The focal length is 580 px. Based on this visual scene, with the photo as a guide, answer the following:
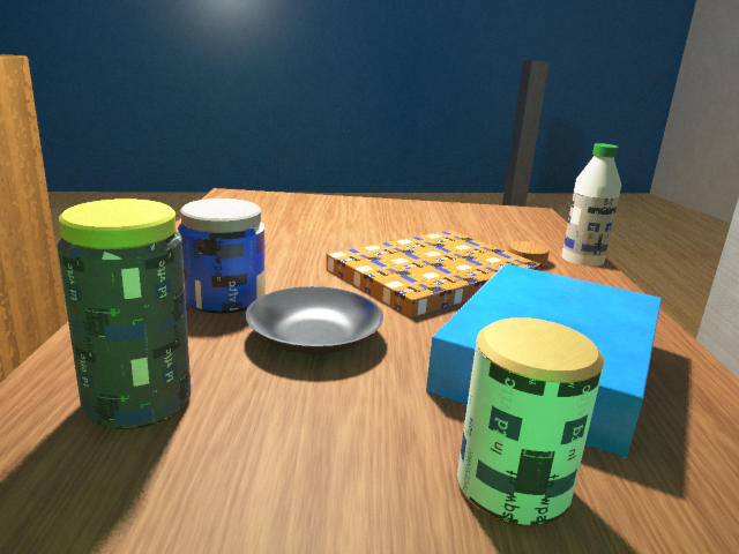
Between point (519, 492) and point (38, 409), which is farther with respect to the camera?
point (38, 409)

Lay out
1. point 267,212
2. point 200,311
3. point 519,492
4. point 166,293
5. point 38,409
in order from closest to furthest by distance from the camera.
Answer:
point 519,492, point 166,293, point 38,409, point 200,311, point 267,212

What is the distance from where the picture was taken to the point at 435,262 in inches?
28.51

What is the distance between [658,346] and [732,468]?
0.188 m

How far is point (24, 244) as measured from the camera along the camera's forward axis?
1551 millimetres

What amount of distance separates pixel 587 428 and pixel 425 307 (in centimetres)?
29.9

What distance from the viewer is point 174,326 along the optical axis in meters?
0.414

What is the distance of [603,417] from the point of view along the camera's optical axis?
0.423 meters

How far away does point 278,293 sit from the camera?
0.603 meters

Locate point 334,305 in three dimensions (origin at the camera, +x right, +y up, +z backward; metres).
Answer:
(-0.037, -0.030, -0.612)

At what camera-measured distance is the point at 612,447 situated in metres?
0.427

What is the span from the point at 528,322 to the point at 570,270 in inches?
17.91

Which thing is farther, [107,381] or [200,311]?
[200,311]

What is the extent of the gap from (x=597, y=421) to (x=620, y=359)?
0.058m

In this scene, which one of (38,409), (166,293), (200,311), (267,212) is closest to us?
(166,293)

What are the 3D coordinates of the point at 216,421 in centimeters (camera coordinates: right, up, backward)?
(-11.4, -10.8, -43.7)

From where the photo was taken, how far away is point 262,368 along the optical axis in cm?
51.0

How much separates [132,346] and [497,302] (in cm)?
31.7

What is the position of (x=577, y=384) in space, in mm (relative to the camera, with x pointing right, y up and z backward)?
(114, -59, -319)

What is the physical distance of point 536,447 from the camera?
0.332m

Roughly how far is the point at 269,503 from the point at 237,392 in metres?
0.128

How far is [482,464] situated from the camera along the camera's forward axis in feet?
1.162
